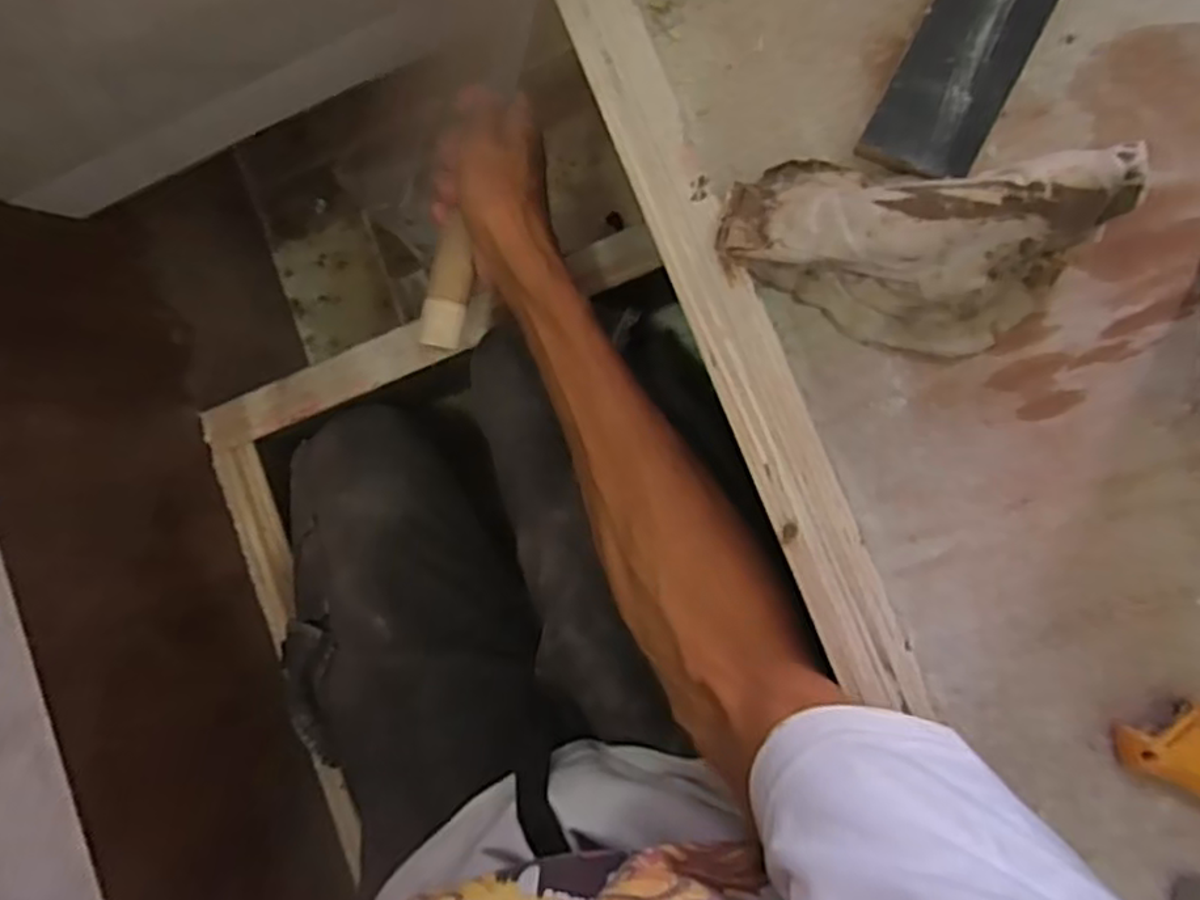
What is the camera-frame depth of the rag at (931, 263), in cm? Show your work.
Edge pixels: (717, 229), (1137, 206)
Real size across the line of sight ≈ 19.2 cm
Size in the image = √((1137 − 717)² + (229 − 206)²) = 421 px
Focal length ≈ 800 px
Depth = focal length × real size ÷ size in the image = 800 × 19.2 ÷ 421 = 36.5 cm
